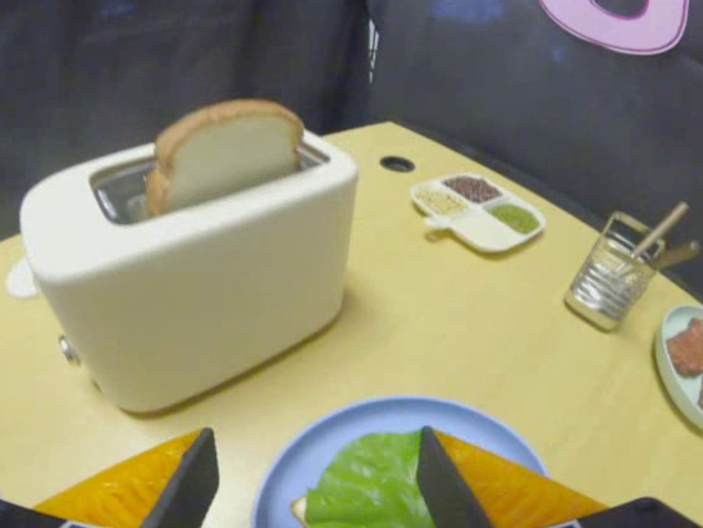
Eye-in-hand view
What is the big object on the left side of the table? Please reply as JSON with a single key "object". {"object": "white toaster"}
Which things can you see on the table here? There is a toaster with a slice of bread, a blue plate with a green leaf on it, a divided dish of small grains or beans, a metal wire holder with utensils, and a pale dish with reddish-brown food.
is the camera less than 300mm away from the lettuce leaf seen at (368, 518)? yes
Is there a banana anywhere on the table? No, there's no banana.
